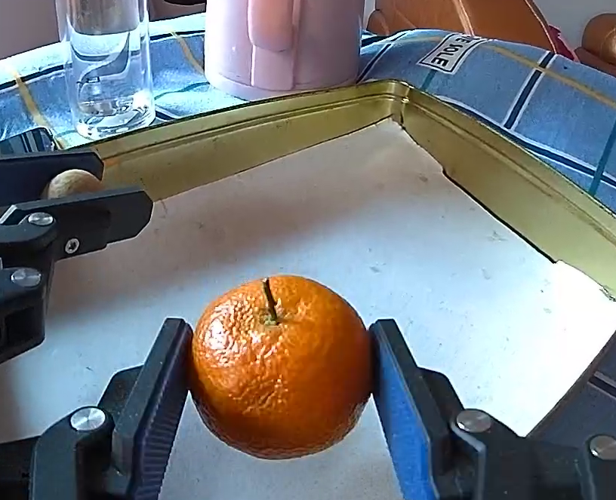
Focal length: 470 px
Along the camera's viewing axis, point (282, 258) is 21.5 cm out.
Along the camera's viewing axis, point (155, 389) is 8.5 cm out.
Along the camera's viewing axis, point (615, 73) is 176.2 cm out.
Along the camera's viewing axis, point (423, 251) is 22.6 cm out.
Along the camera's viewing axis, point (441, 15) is 114.7 cm out.
